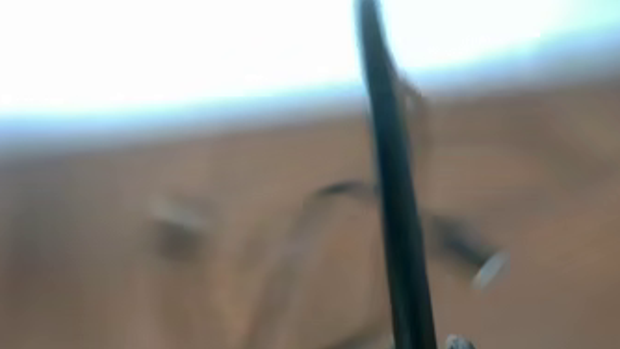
> Which is nearer to the camera, would you say: the spot at pixel (511, 242) or the spot at pixel (201, 307)?
spot at pixel (511, 242)
> What's the camera depth reading for the spot at pixel (368, 247) in cm? No need to be exact. Leave out the unit.
34
> Checking: how far is the spot at pixel (585, 82) from the spot at pixel (368, 247) in cm? No need to be exact. Leave out the unit.
15
> What's the difference between how far the spot at pixel (4, 177) is and how far the spot at pixel (585, 82) is from the camera in cm? No need to be exact. Leave out the unit.
23
> what is distance of the spot at pixel (509, 219) to the camera
(Unit: cm) No need to be exact. Leave out the unit.
31
> How far does the camera sit from the spot at pixel (251, 156) in cm? No need to be exact. Leave out the unit.
41
> Q: distance between the spot at pixel (511, 242) and the spot at pixel (251, 156) in cm? No need to be exact. Leave out the unit.
19
> How far from the spot at pixel (509, 219) is the spot at pixel (4, 177) in cm? No need to be exact. Leave out the unit.
42
